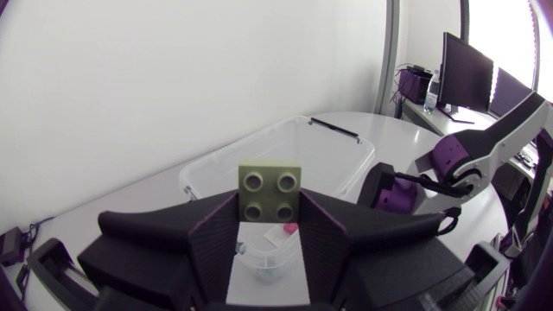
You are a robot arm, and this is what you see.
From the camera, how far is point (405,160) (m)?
~0.548 m
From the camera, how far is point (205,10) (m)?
~0.428 m
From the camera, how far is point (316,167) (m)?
~0.419 m
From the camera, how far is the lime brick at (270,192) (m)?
~0.097 m
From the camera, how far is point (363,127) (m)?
~0.754 m
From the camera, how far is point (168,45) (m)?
~0.413 m
